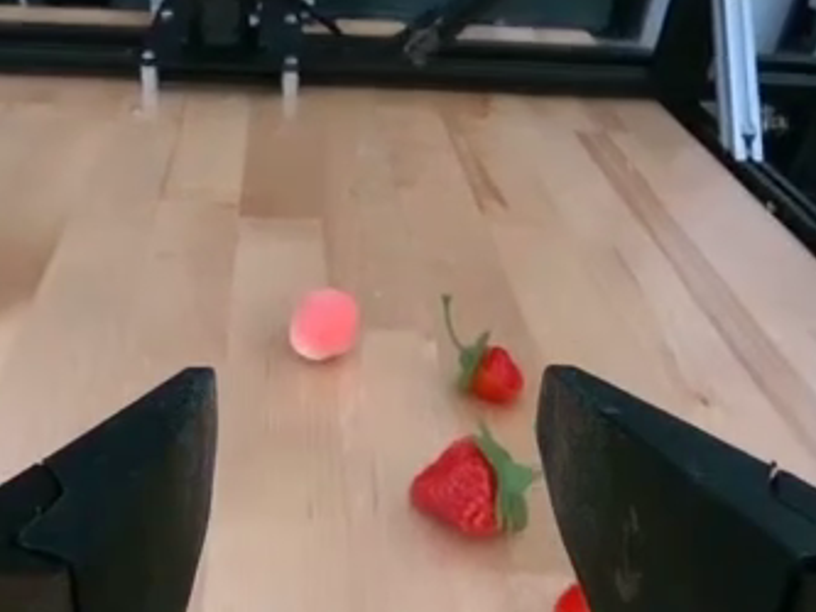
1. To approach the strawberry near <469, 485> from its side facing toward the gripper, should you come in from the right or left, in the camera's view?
left
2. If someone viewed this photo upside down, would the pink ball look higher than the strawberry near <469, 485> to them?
no
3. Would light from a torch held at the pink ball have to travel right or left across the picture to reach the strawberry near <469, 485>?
right
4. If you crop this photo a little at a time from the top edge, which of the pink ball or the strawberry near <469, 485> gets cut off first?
the pink ball
